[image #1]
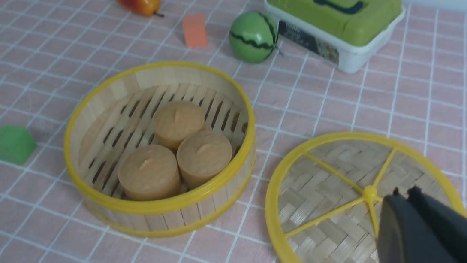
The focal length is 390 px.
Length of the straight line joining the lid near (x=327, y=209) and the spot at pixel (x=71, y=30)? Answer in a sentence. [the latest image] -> From the lid near (x=327, y=209) to the spot at pixel (x=71, y=30) it is 56.7 centimetres.
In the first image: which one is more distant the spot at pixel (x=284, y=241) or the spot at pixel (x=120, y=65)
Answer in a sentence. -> As for the spot at pixel (x=284, y=241) and the spot at pixel (x=120, y=65), the farther away is the spot at pixel (x=120, y=65).
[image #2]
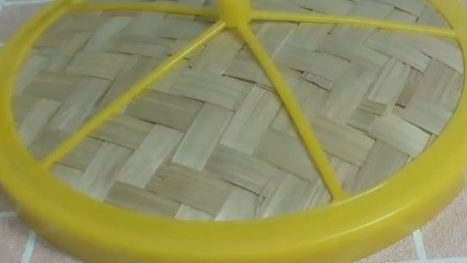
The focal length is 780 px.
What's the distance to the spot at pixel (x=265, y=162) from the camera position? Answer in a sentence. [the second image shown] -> The z-distance from the camera to the spot at pixel (x=265, y=162) is 29.0 centimetres.
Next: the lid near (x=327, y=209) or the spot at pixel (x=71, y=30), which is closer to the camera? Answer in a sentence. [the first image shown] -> Weighing the lid near (x=327, y=209) against the spot at pixel (x=71, y=30) for camera distance, the nearer is the lid near (x=327, y=209).
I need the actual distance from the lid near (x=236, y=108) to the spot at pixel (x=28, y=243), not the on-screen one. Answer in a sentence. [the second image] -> The real-world distance between the lid near (x=236, y=108) and the spot at pixel (x=28, y=243) is approximately 9.4 centimetres.
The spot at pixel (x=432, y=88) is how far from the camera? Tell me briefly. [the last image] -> The spot at pixel (x=432, y=88) sits 31.4 centimetres from the camera.
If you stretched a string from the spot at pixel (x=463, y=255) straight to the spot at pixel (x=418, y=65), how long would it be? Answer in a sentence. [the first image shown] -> A string stretched from the spot at pixel (x=463, y=255) to the spot at pixel (x=418, y=65) would measure 59.5 centimetres.
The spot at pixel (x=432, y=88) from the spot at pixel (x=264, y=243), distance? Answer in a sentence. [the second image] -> Between the spot at pixel (x=432, y=88) and the spot at pixel (x=264, y=243), the distance is 10.0 centimetres.
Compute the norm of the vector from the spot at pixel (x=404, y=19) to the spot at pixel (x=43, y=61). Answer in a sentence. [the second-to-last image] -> The spot at pixel (x=404, y=19) and the spot at pixel (x=43, y=61) are 63.0 centimetres apart.
